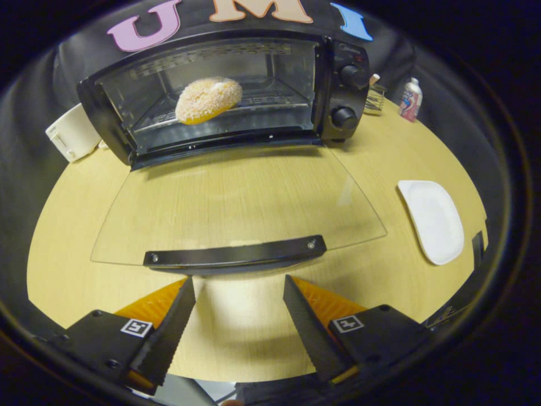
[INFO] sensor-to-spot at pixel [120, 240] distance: 16.6cm
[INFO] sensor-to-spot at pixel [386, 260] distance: 16.8cm
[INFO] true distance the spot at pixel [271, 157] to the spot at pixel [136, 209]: 20.1cm
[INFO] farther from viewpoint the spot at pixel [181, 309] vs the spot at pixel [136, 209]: The spot at pixel [136, 209]
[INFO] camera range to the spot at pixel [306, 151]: 26.2cm
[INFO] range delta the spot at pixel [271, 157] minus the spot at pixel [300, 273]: 9.1cm
